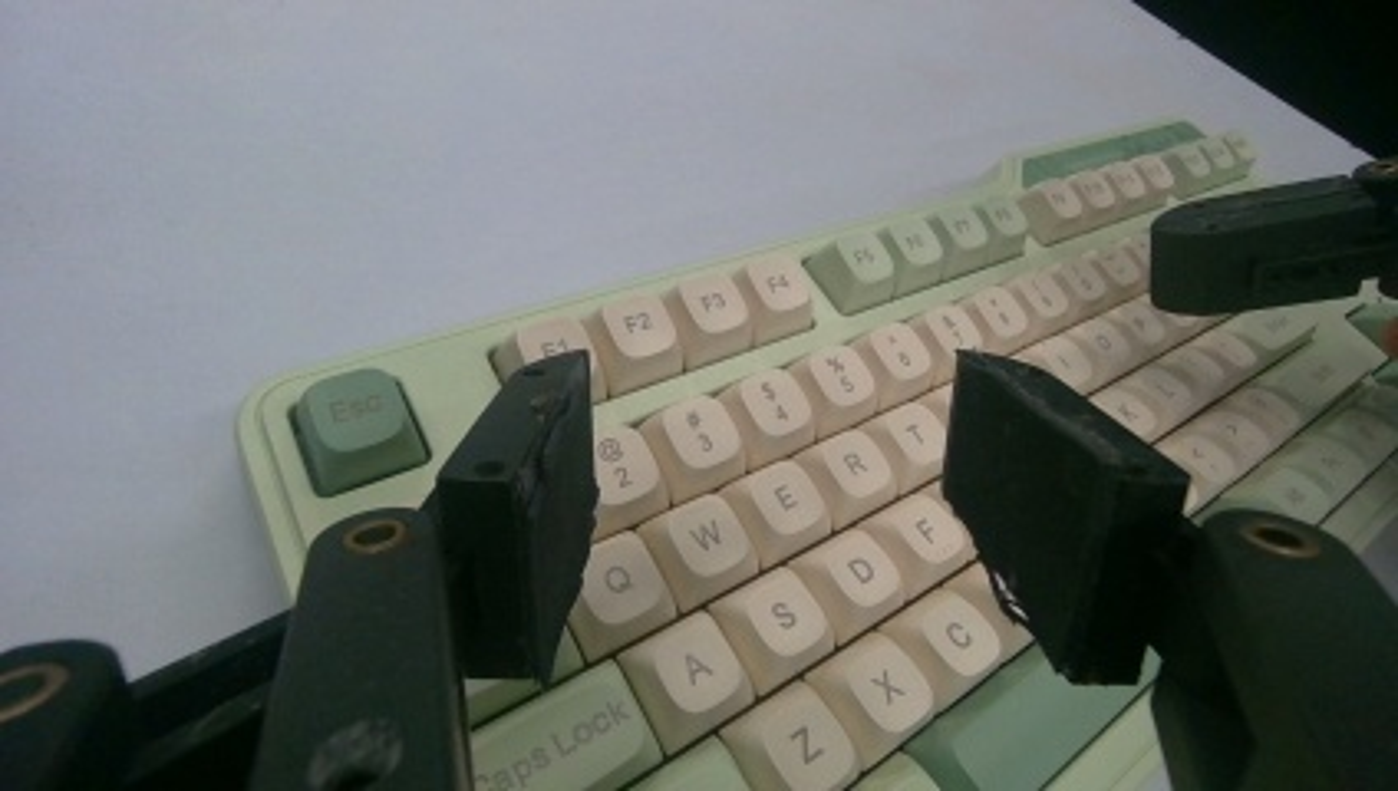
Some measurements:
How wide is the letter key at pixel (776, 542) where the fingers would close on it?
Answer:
0.017 m
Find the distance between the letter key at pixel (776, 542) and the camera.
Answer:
0.136 m
